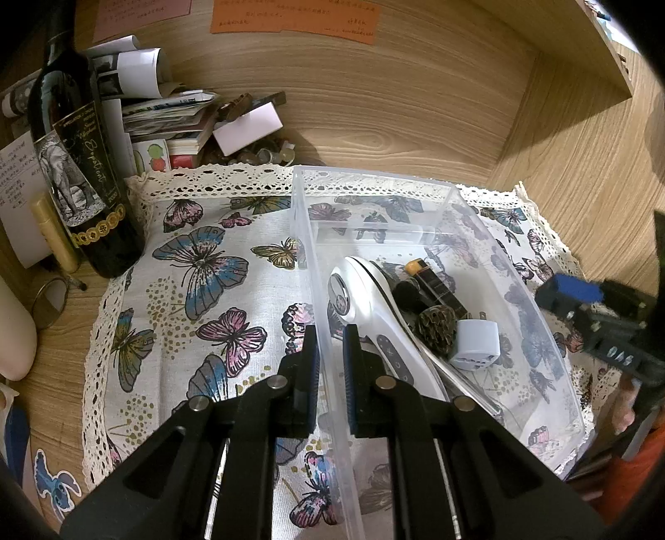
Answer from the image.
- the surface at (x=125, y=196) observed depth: 6.9 in
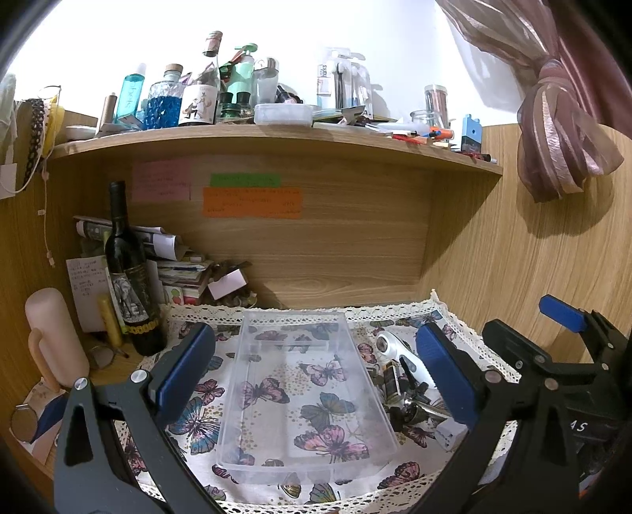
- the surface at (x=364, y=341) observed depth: 17.0 in
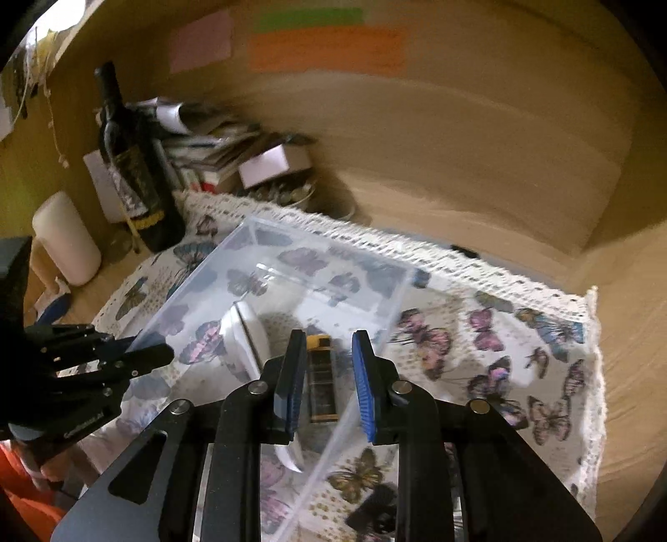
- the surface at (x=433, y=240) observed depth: 14.0 in
